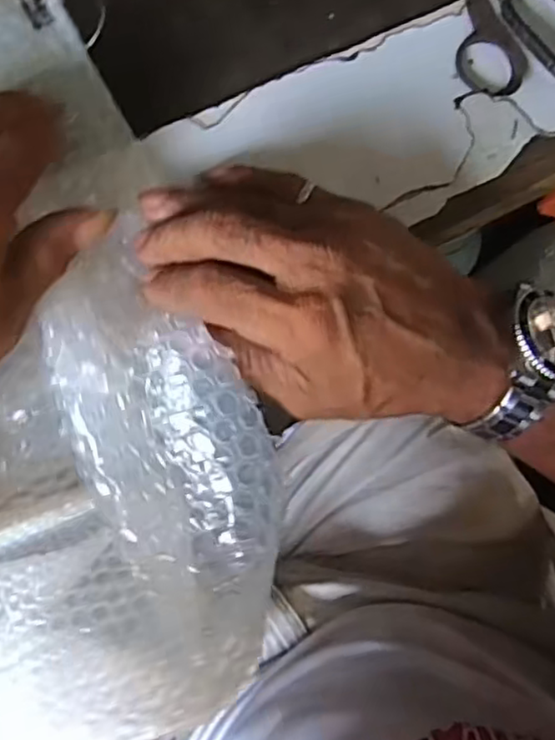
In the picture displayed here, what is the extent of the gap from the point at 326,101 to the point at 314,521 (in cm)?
32.6

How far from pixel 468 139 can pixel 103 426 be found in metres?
0.220

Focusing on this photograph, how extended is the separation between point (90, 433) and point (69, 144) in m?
0.136

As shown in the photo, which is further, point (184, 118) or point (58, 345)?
point (184, 118)

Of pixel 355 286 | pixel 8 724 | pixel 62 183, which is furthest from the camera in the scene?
pixel 8 724

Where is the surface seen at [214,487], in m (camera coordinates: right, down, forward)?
(-0.027, 0.049, 0.291)

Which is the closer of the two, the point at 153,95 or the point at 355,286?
the point at 355,286

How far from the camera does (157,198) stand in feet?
0.962

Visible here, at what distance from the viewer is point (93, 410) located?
0.282m

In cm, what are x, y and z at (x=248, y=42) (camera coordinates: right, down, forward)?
(-1.5, -16.8, 32.1)

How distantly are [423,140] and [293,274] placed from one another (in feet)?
0.393

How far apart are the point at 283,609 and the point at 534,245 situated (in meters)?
0.650

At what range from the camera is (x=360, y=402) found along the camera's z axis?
0.893 feet

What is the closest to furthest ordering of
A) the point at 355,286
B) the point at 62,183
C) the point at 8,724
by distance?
the point at 355,286 → the point at 62,183 → the point at 8,724

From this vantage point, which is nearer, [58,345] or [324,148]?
[58,345]

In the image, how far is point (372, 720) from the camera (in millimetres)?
384

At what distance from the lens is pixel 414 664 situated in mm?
403

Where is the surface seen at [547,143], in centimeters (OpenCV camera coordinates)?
(13.3, -11.2, 32.1)

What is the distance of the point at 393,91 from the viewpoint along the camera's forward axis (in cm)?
31.8

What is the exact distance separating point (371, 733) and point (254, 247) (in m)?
0.273

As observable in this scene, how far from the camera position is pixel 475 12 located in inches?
12.53

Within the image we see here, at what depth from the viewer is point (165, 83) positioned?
12.31 inches

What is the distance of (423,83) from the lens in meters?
0.318
